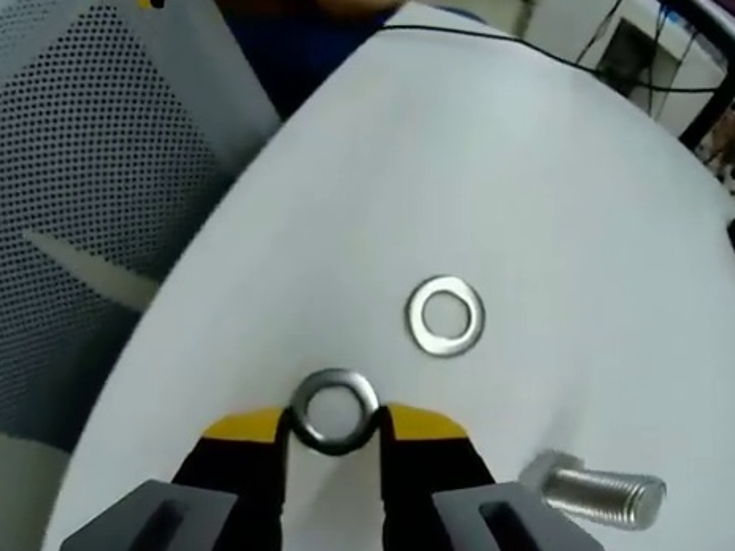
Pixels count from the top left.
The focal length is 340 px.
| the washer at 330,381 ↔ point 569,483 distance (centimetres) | 10.7 |
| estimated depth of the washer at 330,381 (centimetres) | 12.8 |
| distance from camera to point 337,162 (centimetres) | 17.3 |
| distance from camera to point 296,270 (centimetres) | 14.8 |
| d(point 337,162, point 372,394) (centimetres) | 11.8 |
